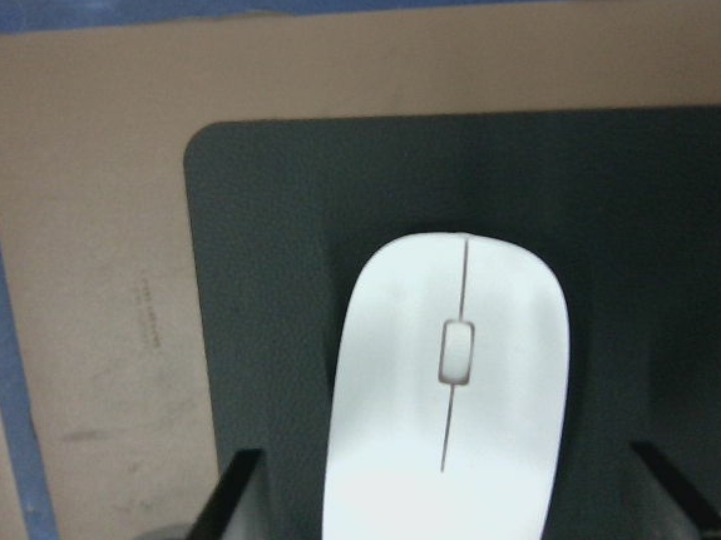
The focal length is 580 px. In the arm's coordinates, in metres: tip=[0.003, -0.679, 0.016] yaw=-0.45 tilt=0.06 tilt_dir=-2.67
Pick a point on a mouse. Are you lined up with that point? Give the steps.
Mouse: at (452, 381)
Spot straight below the gripper: (441, 463)
Error right in the image ~ 0.003 m
Error up in the image ~ 0.029 m
Image right, in the arm's axes = (cos(yaw), sin(yaw)) = (cos(-0.45), sin(-0.45)) = (0.900, -0.435)
Image up, in the arm's axes = (-sin(yaw), cos(yaw)) = (0.435, 0.900)
Move = error right * image right + error up * image up = 0.003 * (0.900, -0.435) + 0.029 * (0.435, 0.900) = (0.015, 0.025) m
New position = tip + move = (0.003, -0.679) + (0.015, 0.025) = (0.018, -0.654) m
Distance to move = sqrt(0.015**2 + 0.025**2) = 0.029 m
Lined up (within 0.02 m)? 0.029 >= 0.02, so no
